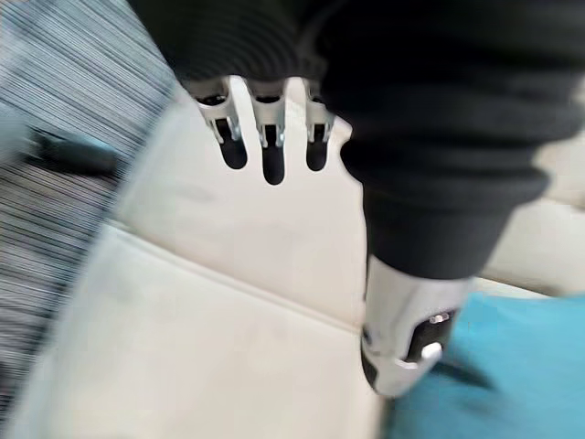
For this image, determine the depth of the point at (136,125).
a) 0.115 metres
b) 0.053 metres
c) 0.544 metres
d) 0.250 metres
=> c) 0.544 metres
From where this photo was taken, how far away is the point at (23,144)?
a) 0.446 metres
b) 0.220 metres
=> a) 0.446 metres
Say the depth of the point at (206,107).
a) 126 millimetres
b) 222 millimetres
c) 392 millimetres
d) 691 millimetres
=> a) 126 millimetres
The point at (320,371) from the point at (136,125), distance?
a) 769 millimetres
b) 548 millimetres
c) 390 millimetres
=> b) 548 millimetres
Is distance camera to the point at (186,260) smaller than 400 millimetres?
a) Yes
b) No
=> a) Yes
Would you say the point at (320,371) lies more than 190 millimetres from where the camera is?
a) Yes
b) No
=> a) Yes
